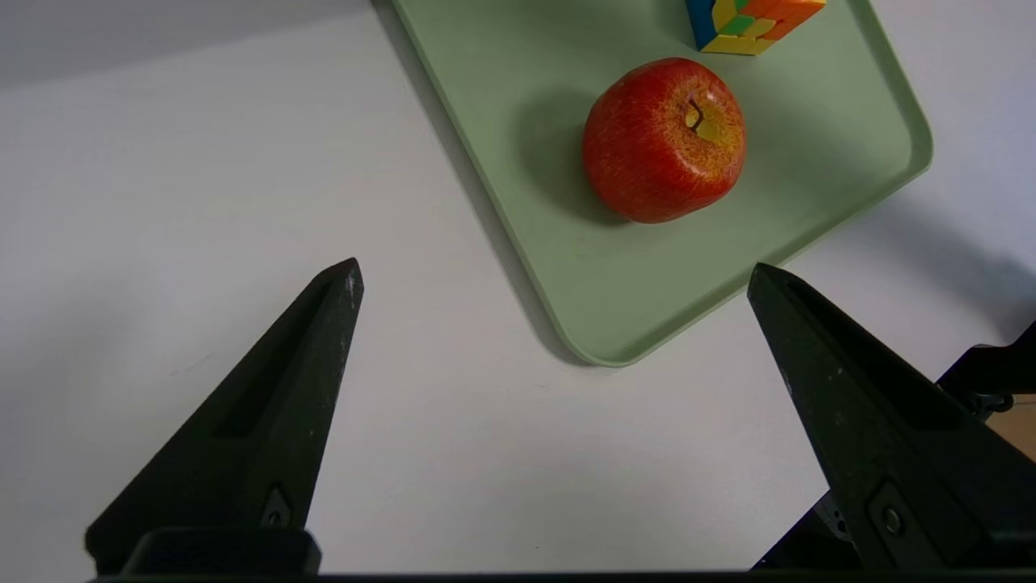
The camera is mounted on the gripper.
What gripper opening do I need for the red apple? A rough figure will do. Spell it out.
Eighty millimetres.
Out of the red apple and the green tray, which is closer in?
The red apple.
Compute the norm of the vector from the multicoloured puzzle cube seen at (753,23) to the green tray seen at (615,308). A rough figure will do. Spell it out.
Two hundred five millimetres.
